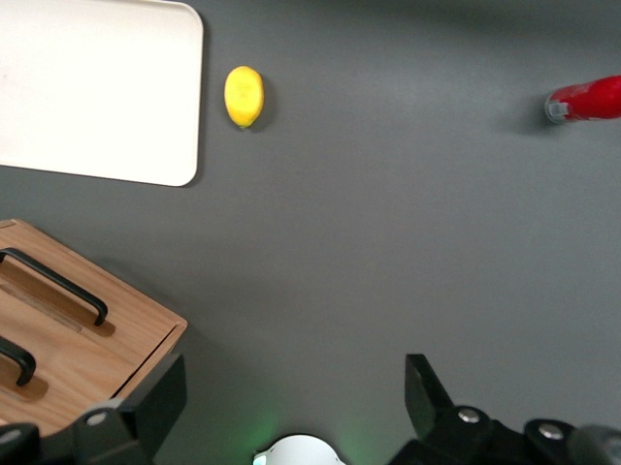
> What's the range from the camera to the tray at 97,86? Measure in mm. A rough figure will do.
Depth: 576 mm.
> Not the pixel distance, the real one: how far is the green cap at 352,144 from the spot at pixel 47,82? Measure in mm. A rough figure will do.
This photo doesn't show any green cap.
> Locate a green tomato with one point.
I'd need a view that shows the green tomato, and this one doesn't.
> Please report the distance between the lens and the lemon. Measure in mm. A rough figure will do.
Close to 537 mm.
